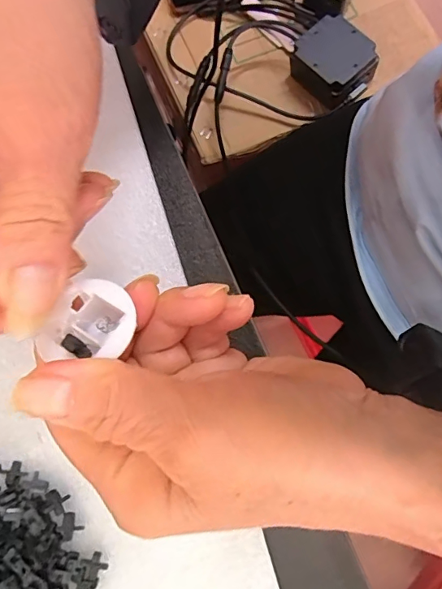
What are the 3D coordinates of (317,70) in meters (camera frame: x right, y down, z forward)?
(0.108, -0.253, 0.490)

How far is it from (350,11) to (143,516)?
62.5 cm

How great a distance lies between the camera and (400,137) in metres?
0.308

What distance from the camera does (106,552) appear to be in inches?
8.28

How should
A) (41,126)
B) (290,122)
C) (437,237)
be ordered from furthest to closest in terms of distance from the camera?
1. (290,122)
2. (437,237)
3. (41,126)

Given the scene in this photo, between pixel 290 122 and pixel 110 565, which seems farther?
pixel 290 122

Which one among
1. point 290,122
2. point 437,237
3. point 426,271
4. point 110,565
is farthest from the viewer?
point 290,122

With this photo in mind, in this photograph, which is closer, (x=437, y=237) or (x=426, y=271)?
(x=437, y=237)

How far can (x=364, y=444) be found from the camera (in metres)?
0.139

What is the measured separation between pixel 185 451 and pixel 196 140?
46.6 centimetres

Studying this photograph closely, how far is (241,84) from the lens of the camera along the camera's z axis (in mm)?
544

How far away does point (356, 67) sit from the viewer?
1.575ft

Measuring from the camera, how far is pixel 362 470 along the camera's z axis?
0.136m

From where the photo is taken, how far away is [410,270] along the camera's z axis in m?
0.320

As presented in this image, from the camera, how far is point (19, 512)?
8.22 inches

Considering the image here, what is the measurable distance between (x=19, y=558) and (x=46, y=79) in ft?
0.599

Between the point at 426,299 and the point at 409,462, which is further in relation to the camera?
the point at 426,299

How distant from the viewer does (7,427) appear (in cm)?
22.5

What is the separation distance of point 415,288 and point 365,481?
0.717 ft

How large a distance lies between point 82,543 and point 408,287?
0.253m

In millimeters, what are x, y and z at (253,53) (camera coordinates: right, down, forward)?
(42, -306, 557)

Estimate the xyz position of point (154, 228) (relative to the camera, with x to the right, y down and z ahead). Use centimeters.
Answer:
(-3.2, -3.4, 23.1)

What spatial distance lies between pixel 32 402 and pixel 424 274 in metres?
0.260
